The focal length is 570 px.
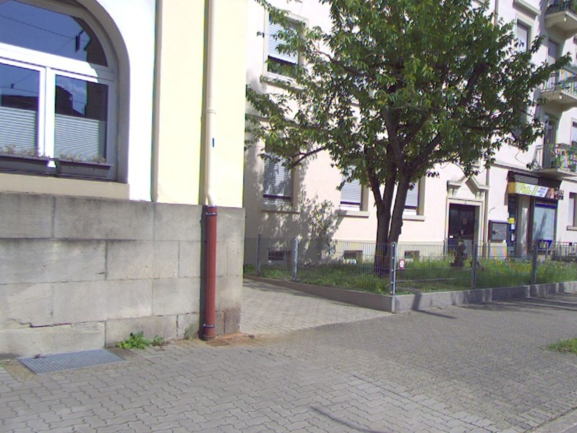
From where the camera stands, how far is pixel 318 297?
10.3m

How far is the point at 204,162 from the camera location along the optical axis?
6964 millimetres

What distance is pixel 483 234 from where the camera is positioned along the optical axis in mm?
21949

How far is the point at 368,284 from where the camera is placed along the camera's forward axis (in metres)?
10.3

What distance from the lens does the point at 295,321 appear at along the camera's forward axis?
26.9ft

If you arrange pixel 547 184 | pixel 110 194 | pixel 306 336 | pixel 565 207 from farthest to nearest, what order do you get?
pixel 565 207
pixel 547 184
pixel 306 336
pixel 110 194

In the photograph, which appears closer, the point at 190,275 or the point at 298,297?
the point at 190,275

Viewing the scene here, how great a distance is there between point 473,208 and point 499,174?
181cm

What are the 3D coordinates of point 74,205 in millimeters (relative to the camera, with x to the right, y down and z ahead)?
(-2147, -101, 5927)

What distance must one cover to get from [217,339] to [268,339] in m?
0.62

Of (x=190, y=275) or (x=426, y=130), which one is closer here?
(x=190, y=275)

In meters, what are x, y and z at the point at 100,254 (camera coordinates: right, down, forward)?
(-1.95, 0.39, 6.09)

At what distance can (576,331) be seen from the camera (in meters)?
8.27

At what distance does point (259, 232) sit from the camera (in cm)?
1229

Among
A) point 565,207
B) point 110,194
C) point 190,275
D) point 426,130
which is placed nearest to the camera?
point 110,194

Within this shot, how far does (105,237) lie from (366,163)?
7690 mm

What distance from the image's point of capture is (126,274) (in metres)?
6.28

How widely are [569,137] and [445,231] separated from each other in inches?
408

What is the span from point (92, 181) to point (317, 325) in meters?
3.55

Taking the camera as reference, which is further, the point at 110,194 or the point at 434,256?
the point at 434,256

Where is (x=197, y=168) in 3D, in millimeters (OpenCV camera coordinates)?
(-1072, -534, 6930)

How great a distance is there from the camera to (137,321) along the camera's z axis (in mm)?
6354

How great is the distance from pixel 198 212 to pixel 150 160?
2.52 feet
